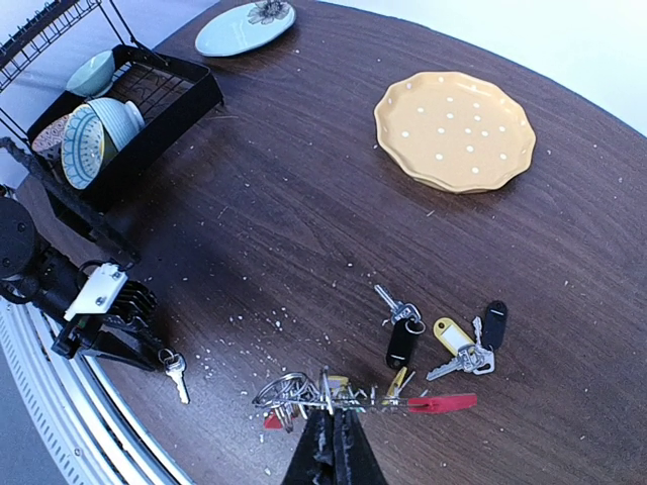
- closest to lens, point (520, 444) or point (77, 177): Point (520, 444).
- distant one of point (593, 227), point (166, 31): Point (166, 31).
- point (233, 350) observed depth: 31.6 centimetres.
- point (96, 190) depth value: 35.9 centimetres.
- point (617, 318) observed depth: 26.7 centimetres.
